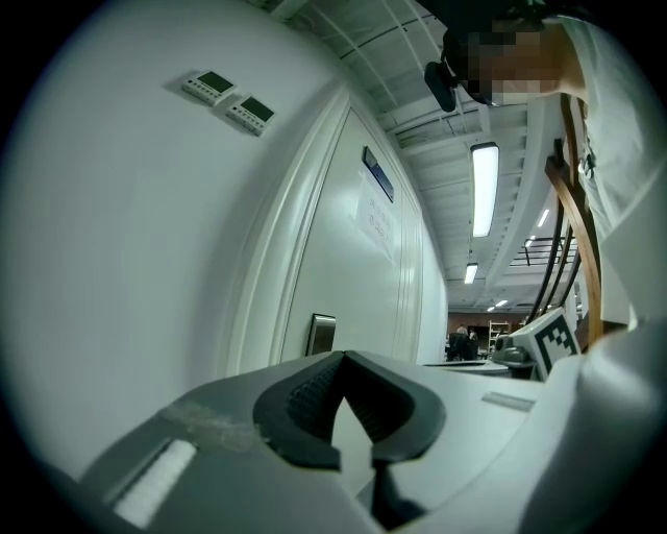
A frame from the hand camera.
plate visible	yes
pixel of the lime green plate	lime green plate not found
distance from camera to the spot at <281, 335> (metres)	0.27
